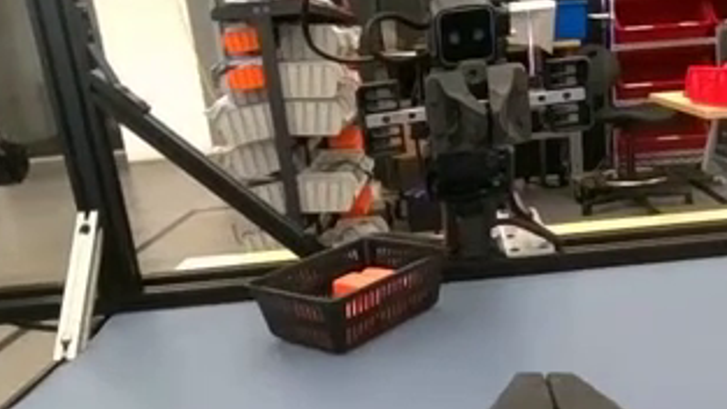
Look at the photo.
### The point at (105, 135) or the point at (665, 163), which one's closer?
point at (105, 135)

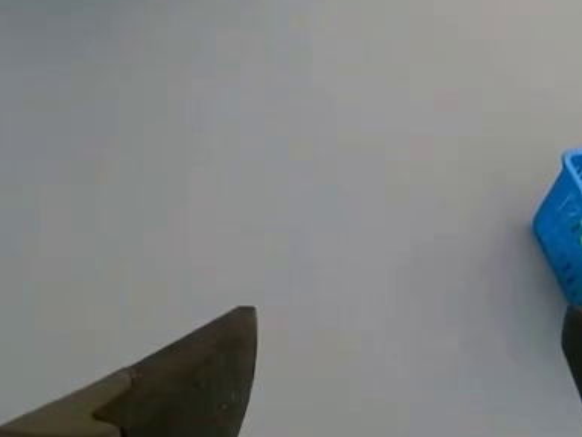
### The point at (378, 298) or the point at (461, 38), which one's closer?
point at (378, 298)

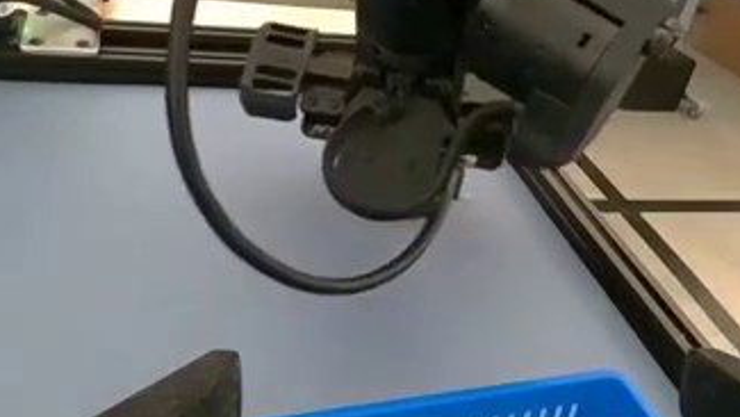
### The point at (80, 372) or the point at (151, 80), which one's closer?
point at (80, 372)

